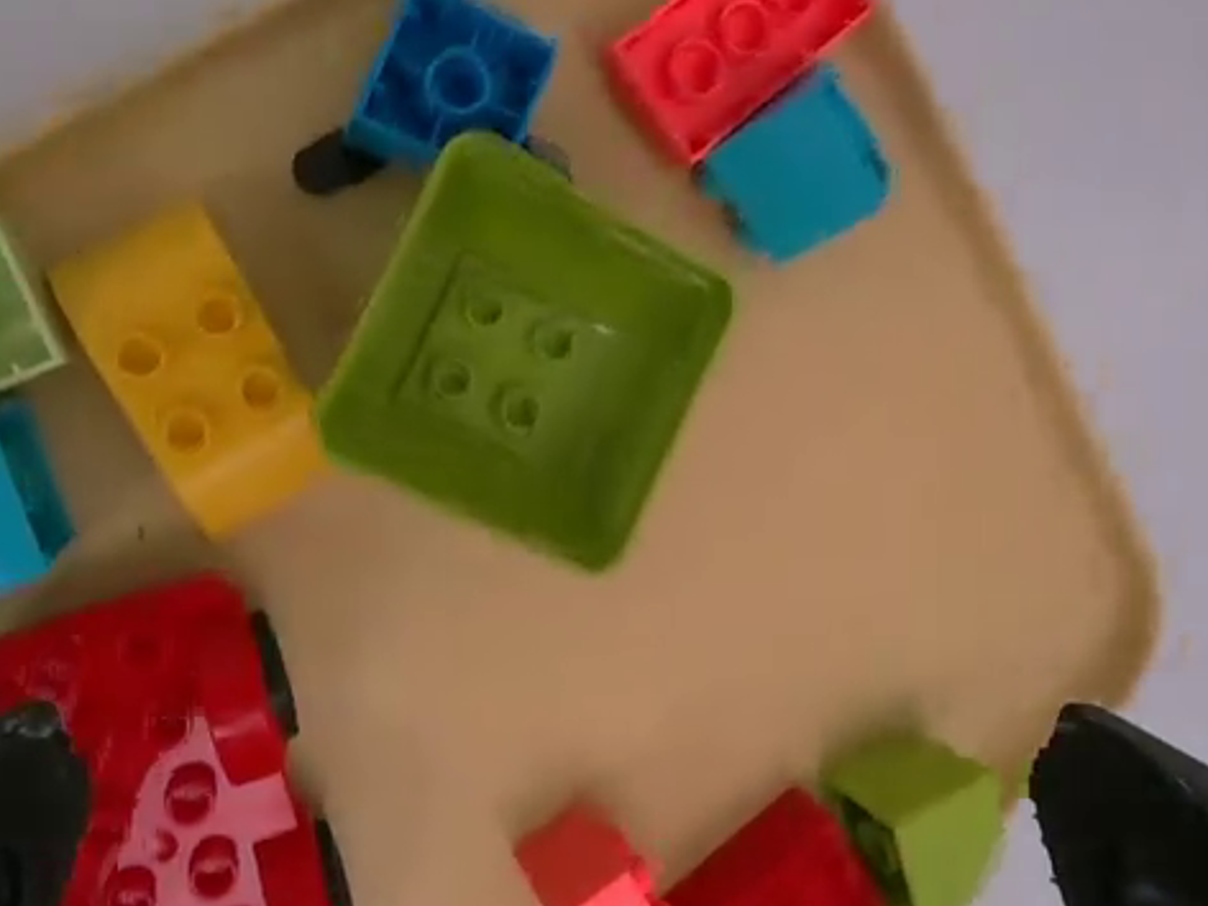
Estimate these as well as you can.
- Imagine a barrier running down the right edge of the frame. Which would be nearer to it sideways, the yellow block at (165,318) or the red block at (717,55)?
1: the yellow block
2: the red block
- 2
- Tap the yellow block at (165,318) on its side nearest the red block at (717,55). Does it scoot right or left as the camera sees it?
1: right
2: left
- 2
